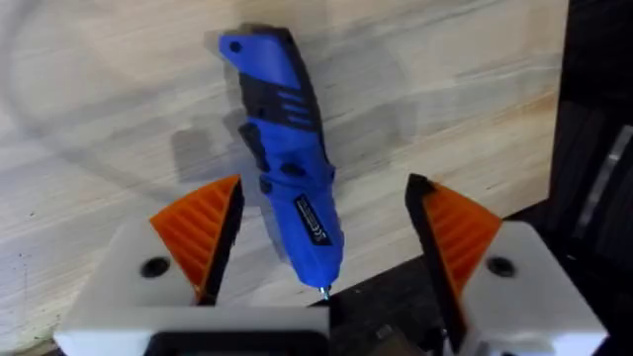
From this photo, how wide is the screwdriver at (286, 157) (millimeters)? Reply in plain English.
Side to side, the width of the screwdriver at (286, 157) is about 46 millimeters.

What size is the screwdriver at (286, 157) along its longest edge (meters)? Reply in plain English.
The span of the screwdriver at (286, 157) along its longest direction is 0.220 meters.

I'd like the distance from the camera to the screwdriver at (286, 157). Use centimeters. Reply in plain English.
From where the picture was taken, the screwdriver at (286, 157) is about 23.7 centimeters away.

